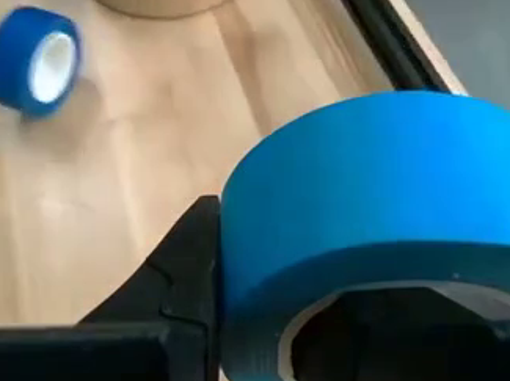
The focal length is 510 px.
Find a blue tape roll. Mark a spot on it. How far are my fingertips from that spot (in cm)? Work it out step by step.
Where the fingertips would meet: at (257, 216), depth ≈ 10.9 cm
Blue tape roll: at (33, 50), depth ≈ 27.1 cm
Forward = object depth − fingertip depth = 27.1 − 10.9 = 16.2 cm
Right of the fingertips ≈ -10.4 cm
Down from the fingertips ≈ -6.0 cm
Distance = √(forward² + right² + down²) = √(16.2² + (-10.4)² + (-6.0)²) = 20.2 cm
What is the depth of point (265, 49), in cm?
34.9
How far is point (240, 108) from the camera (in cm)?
32.2
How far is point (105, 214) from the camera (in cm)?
28.3
